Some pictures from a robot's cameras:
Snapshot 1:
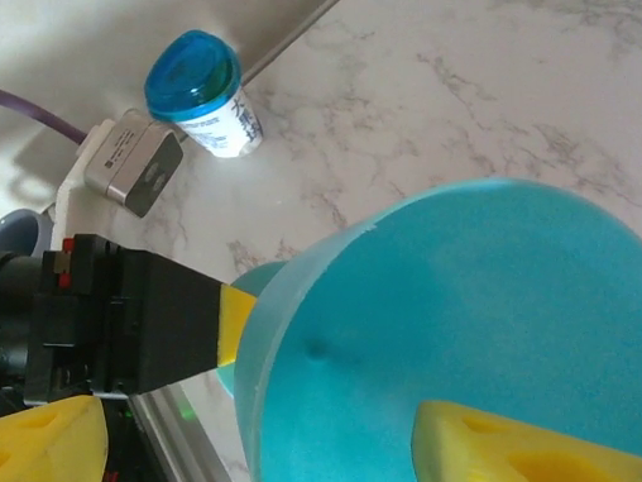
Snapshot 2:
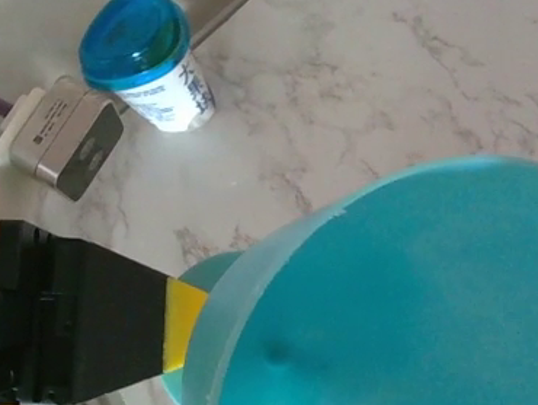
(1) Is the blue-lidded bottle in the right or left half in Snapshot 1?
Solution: left
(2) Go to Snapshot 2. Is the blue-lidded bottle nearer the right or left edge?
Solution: left
